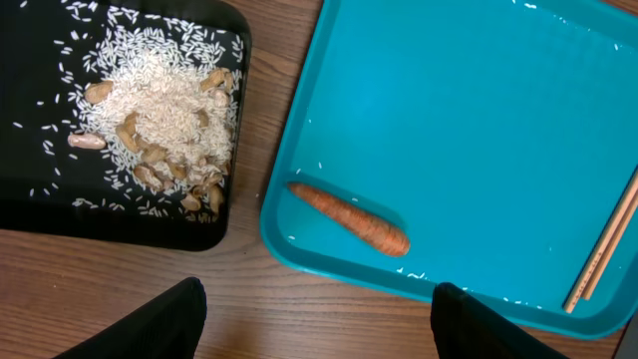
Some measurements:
<question>Which direction, right or left, do you sweep the carrot to get it closer to the gripper, as the camera sees it?</question>
<answer>left</answer>
<question>Is the black tray near <38, 24> closer to the image's right edge than to its left edge?</question>
<answer>no</answer>
